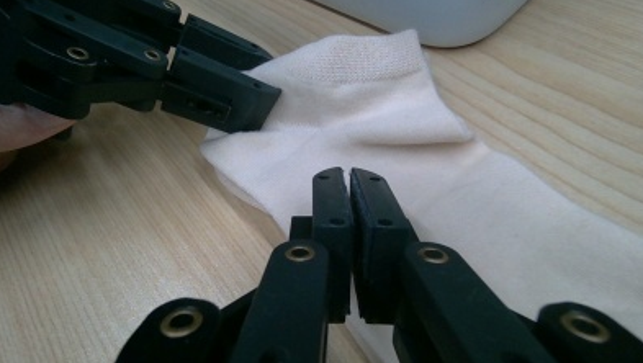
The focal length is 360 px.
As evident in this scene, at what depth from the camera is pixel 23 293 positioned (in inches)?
5.10

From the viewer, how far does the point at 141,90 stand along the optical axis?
4.66 inches

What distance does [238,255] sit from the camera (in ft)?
0.413

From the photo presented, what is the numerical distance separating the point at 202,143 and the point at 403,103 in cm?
8.3

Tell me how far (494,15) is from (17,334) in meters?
0.222

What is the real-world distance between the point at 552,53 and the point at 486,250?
0.333ft

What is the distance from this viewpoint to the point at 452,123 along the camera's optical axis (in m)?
0.121

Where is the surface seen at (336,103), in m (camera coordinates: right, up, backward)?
(0.006, 0.029, -0.135)

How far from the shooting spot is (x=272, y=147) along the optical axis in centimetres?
13.4

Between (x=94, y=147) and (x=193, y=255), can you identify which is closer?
(x=193, y=255)

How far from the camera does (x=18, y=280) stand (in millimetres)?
133

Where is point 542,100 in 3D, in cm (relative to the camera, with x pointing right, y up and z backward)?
(8.9, 3.3, -14.4)

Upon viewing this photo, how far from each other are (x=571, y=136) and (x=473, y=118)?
0.035 metres

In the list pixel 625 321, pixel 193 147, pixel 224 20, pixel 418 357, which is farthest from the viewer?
pixel 224 20

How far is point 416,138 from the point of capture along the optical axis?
12.2 cm

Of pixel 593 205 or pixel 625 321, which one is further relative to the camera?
pixel 593 205

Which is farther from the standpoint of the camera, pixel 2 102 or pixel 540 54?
pixel 540 54

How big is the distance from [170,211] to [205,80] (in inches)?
2.09

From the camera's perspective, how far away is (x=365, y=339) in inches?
4.05

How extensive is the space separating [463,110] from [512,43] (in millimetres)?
48

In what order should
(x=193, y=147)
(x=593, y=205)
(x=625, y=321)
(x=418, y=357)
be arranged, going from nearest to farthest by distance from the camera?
(x=418, y=357) → (x=625, y=321) → (x=593, y=205) → (x=193, y=147)

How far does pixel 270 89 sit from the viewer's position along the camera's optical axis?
0.136m

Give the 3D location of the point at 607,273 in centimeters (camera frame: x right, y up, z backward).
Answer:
(8.6, -2.8, -10.6)
